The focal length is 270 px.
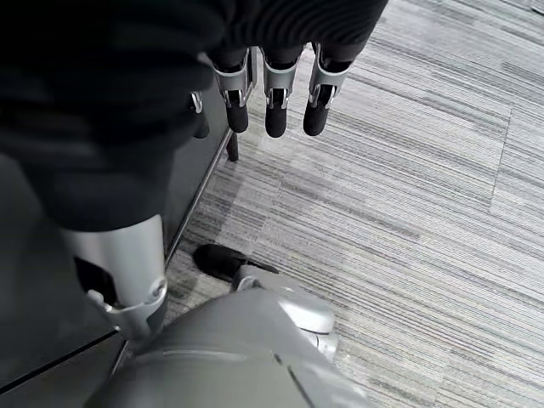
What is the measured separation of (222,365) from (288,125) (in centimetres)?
61.4

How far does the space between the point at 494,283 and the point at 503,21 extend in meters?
0.708

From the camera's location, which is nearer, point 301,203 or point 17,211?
point 17,211

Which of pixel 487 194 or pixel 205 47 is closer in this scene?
pixel 205 47

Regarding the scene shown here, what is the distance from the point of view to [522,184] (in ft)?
1.976

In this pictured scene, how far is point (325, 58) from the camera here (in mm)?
103

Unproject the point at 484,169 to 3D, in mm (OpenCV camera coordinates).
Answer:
(515, -107, 610)

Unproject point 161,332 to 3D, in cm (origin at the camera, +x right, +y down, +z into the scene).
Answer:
(-4.6, 5.5, 12.7)

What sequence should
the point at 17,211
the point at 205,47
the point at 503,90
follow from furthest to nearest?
1. the point at 503,90
2. the point at 17,211
3. the point at 205,47

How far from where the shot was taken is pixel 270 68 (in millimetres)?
143

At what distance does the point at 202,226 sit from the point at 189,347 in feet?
1.582

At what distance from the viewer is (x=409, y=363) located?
526 millimetres

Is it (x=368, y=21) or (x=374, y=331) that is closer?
(x=368, y=21)

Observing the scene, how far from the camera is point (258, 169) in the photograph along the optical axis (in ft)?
2.048

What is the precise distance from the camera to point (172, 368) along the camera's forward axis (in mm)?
108

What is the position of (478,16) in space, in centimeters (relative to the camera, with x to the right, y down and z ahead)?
(59.8, -54.3, 71.4)

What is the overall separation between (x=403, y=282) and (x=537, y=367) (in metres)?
0.312

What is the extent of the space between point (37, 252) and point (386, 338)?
0.581 meters

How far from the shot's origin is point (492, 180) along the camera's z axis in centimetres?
60.4

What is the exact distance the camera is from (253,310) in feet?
0.623

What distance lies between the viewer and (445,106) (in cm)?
65.0

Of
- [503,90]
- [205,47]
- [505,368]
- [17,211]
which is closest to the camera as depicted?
[205,47]

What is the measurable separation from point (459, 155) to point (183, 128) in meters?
0.740
